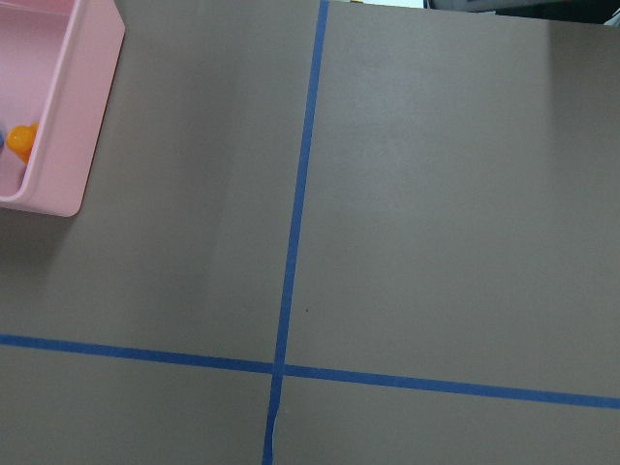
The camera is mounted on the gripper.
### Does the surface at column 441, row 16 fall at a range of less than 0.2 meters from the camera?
No

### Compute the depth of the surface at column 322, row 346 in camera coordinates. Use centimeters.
About 42.3 centimeters

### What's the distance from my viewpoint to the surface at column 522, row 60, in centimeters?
About 48.7 centimeters

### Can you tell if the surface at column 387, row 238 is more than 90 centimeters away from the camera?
No

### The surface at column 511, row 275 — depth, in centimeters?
About 43.8 centimeters

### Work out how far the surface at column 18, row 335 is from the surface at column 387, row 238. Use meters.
About 0.366 meters

